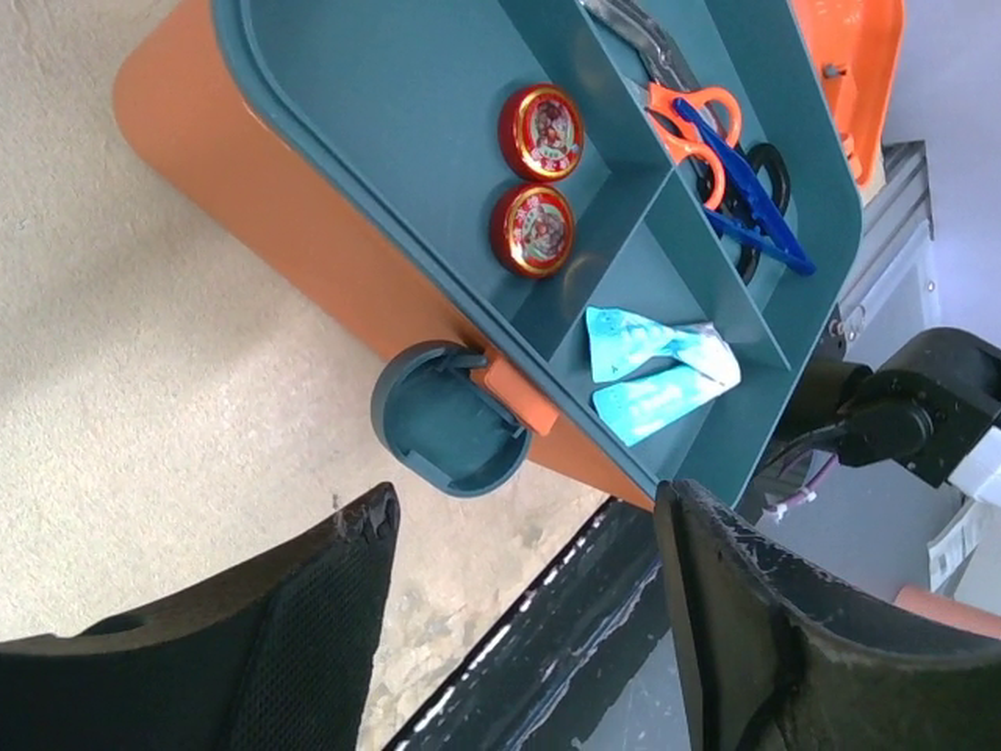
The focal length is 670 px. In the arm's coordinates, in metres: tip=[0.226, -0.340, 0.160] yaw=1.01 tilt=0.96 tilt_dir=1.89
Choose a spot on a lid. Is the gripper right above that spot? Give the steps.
Lid: pixel (443, 426)
Going straight down, the gripper lands at: (437, 457)
Gap right in the image ≈ 0.001 m
Gap up in the image ≈ 0.009 m
Image right, in the arm's axes = (cos(yaw), sin(yaw)) = (cos(1.01), sin(1.01)) = (0.532, 0.847)
Image up, in the arm's axes = (-sin(yaw), cos(yaw)) = (-0.847, 0.532)
Move = gap right × image right + gap up × image up = 0.001 × (0.532, 0.847) + 0.009 × (-0.847, 0.532) = (-0.007, 0.006) m
Goal = tip + move = (0.226, -0.340) + (-0.007, 0.006) = (0.219, -0.334) m
Distance to move = √((-0.007)² + 0.006²) = 0.009 m
Lined up (within 0.02 m)? 0.009 < 0.02, so yes
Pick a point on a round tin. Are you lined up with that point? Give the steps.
Round tin: pixel (540, 125)
Going straight down, the gripper lands at: (437, 457)
Gap right in the image ≈ 0.029 m
Gap up in the image ≈ 0.088 m
Image right, in the arm's axes = (cos(yaw), sin(yaw)) = (cos(1.01), sin(1.01)) = (0.532, 0.847)
Image up, in the arm's axes = (-sin(yaw), cos(yaw)) = (-0.847, 0.532)
Move = gap right × image right + gap up × image up = 0.029 × (0.532, 0.847) + 0.088 × (-0.847, 0.532) = (-0.059, 0.071) m
Goal = tip + move = (0.226, -0.340) + (-0.059, 0.071) = (0.167, -0.269) m
Distance to move = √((-0.059)² + 0.071²) = 0.092 m
Lined up (within 0.02 m)? 0.092 ≥ 0.02, so no
